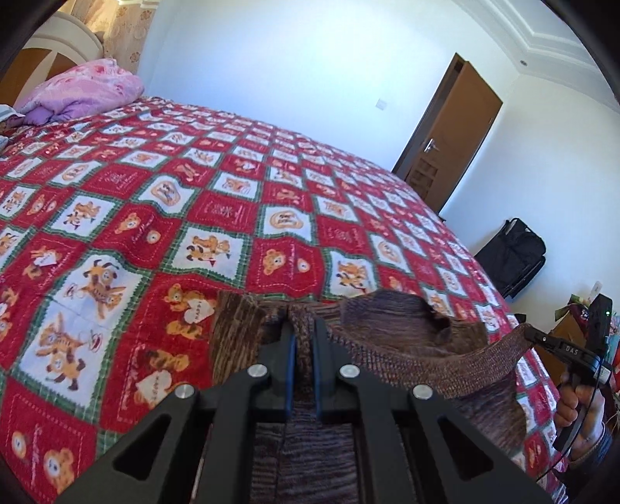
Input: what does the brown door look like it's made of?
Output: Wood, by the look of it
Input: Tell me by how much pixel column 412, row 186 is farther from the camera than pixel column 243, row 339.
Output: 1898 millimetres
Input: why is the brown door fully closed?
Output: It isn't closed; the brown door is standing open.
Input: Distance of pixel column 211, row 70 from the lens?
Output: 1332 millimetres
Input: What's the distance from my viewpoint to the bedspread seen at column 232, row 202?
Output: 347 millimetres
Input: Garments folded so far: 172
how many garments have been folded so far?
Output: 172 garments
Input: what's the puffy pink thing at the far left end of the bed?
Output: It looks like a pink patterned pillow or bundled blanket.
